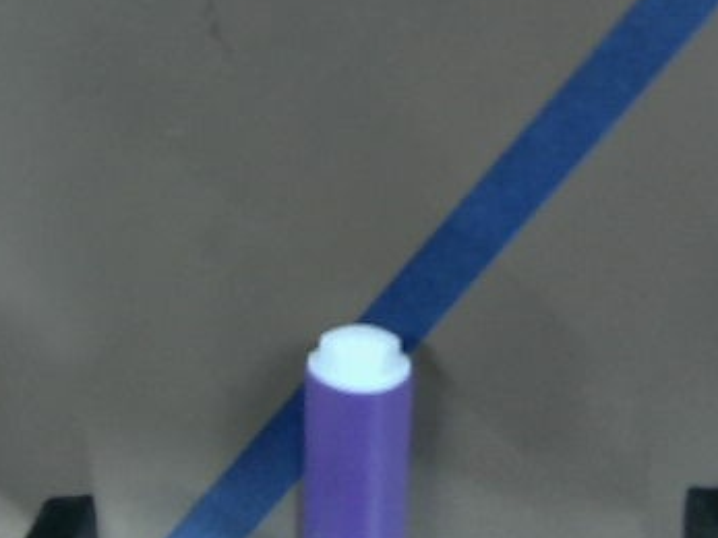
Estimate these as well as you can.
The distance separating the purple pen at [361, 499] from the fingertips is 20mm.
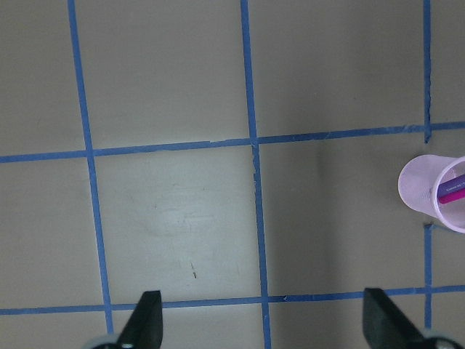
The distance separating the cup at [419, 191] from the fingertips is 339mm.
